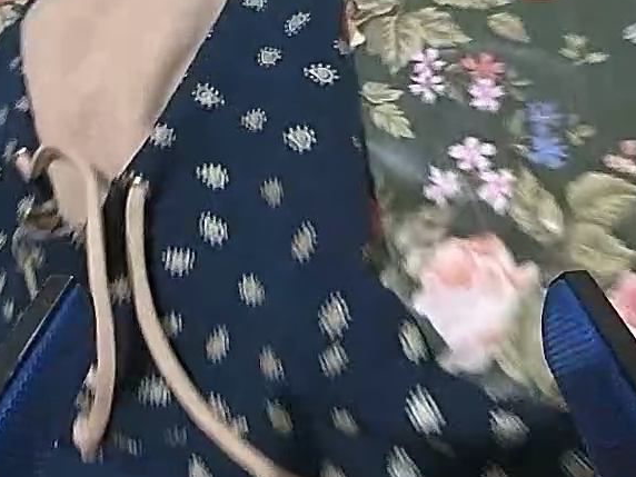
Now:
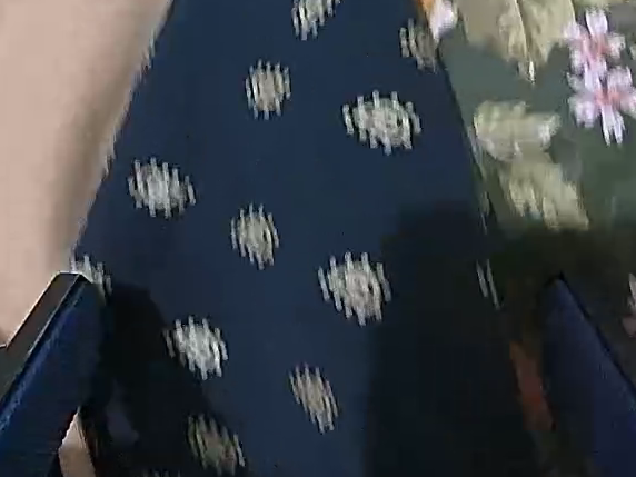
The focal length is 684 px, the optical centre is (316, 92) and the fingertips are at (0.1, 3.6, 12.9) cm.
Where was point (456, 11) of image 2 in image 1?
[364, 38]
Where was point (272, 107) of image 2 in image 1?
[270, 65]
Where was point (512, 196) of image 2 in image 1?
[375, 119]
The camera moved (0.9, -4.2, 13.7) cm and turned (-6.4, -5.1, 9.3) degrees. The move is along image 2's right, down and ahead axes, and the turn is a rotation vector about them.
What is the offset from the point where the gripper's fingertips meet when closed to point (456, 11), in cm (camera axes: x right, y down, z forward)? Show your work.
Match in image 1: (364, 38)
Lens distortion: small
Corrected for the turn = (364, 38) rotated by (6.4, 5.1, -9.3) degrees = (411, -53)
Disparity in y = -53 - 11 = -64 px
Pixels from centre = -53 - 92 = -145 px
Depth = (focal length * move down - pixels from centre * move ahead) / disparity = (684 * (-4.2) - (-145) * 13.7) / (-64) = (-2872.8 - (-1986.5)) / (-64) = -886.3 / (-64) = 13.8 cm
Right of the camera = (x - centre x) * depth / focal length = (456 - 316) * 13.8 / 684 = 2.8 cm
Down from the camera = (y - centre y) * depth / focal length = (11 - 92) * 13.8 / 684 = -1.6 cm
Offset = (right, down, depth) - fingertips = (2.8, -1.6, 13.8) - (0.1, 3.6, 12.9) = (2.7, -5.2, 0.9) cm
Is that point where the fingertips would close? no
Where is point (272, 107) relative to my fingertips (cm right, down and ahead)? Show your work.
Match in image 1: (270, 65)
Lens distortion: small
Corrected for the turn = (270, 65) rotated by (6.4, 5.1, -9.3) degrees = (321, -9)
Disparity in y = -9 - 107 = -116 px
Pixels from centre = -9 - 92 = -101 px
Depth = (focal length * move down - pixels from centre * move ahead) / disparity = (684 * (-4.2) - (-101) * 13.7) / (-116) = (-2872.8 - (-1383.7)) / (-116) = -1489.1 / (-116) = 12.8 cm
Right of the camera = (x - centre x) * depth / focal length = (272 - 316) * 12.8 / 684 = -0.8 cm
Down from the camera = (y - centre y) * depth / focal length = (107 - 92) * 12.8 / 684 = 0.3 cm
Offset = (right, down, depth) - fingertips = (-0.8, 0.3, 12.8) - (0.1, 3.6, 12.9) = (-0.9, -3.3, -0.1) cm
Is that point where the fingertips would close? no
